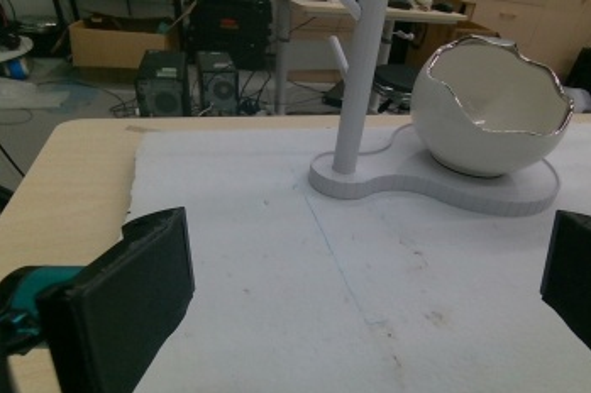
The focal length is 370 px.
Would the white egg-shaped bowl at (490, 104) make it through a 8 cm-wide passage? No.
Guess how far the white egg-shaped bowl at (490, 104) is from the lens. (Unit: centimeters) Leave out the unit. 36.8
